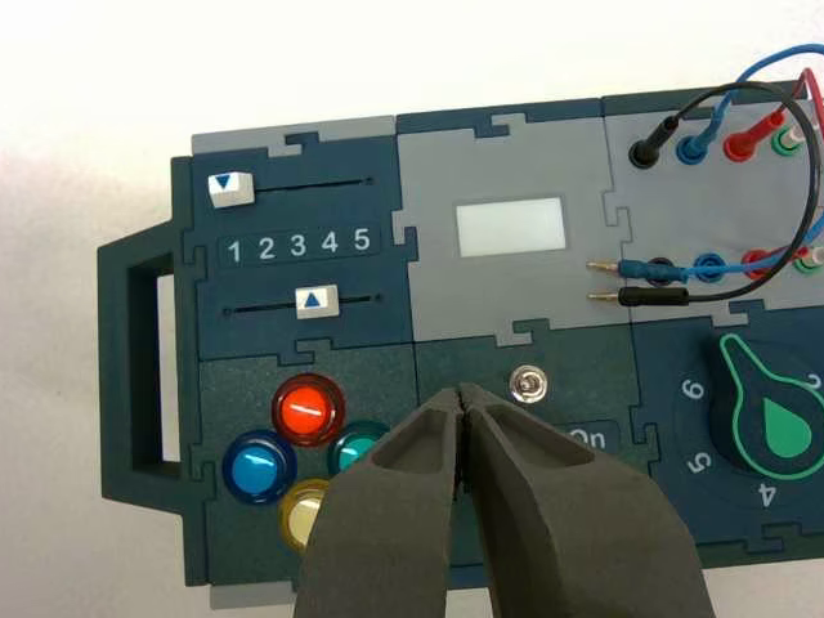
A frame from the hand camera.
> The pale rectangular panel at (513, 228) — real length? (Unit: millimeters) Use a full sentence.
Measured end to end, the pale rectangular panel at (513, 228) is approximately 50 millimeters.
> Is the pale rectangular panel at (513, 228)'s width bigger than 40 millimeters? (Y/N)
N.
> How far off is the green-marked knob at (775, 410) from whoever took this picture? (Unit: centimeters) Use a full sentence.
Relative to the camera, the green-marked knob at (775, 410) sits at a depth of 23.4 centimeters.
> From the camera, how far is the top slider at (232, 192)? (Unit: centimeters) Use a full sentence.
The camera sees the top slider at (232, 192) at a depth of 25.1 centimeters.
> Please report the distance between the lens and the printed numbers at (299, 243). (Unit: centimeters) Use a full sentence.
Relative to the camera, the printed numbers at (299, 243) sits at a depth of 26.1 centimeters.
